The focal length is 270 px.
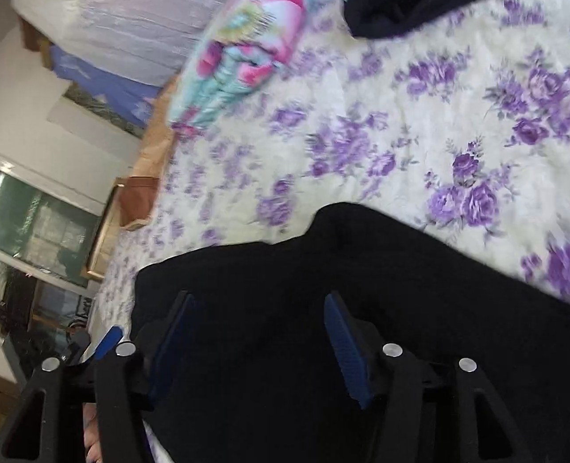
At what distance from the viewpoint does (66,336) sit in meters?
1.499

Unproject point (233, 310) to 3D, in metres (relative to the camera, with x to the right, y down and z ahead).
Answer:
(-0.040, 0.062, 0.206)

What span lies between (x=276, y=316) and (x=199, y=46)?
63.0cm

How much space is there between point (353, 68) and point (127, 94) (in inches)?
55.40

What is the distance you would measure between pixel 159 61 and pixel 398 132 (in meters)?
1.031

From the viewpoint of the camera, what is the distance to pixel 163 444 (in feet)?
0.621

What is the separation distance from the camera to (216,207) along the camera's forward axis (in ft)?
1.097

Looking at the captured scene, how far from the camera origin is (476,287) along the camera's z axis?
9.9 cm

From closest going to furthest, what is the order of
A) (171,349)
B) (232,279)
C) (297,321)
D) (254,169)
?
(171,349)
(297,321)
(232,279)
(254,169)

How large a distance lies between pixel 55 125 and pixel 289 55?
1.708 metres

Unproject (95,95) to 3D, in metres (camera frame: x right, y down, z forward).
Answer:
(-1.124, -0.827, 1.192)

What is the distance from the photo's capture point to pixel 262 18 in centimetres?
28.4

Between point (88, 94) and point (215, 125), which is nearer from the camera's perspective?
point (215, 125)

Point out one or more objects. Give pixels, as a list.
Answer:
- window [33,245]

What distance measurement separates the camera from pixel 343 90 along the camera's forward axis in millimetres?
231

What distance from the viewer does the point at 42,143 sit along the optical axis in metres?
1.111

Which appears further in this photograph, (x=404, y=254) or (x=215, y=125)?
(x=215, y=125)

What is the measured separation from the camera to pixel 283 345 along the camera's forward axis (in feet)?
0.541
